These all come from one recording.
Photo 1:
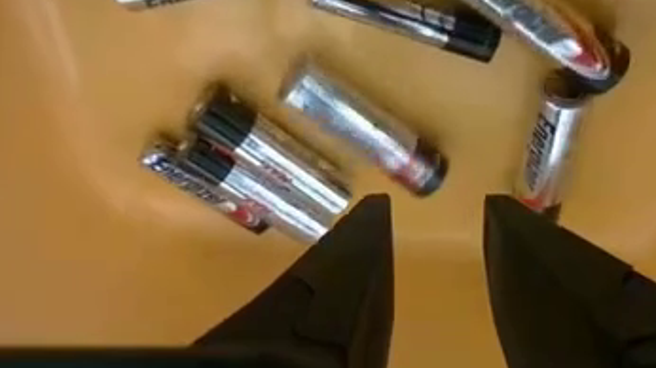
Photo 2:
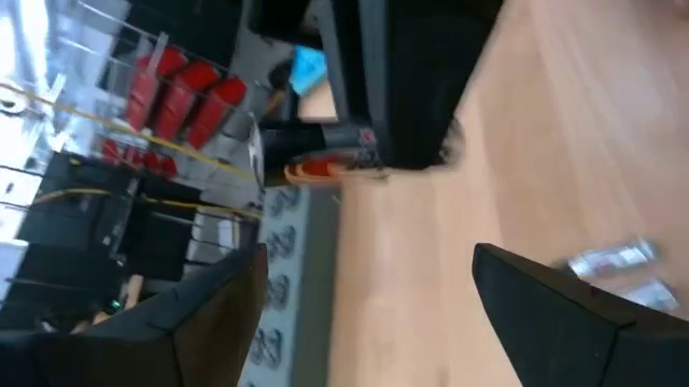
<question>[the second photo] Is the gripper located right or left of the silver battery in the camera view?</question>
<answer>Left.</answer>
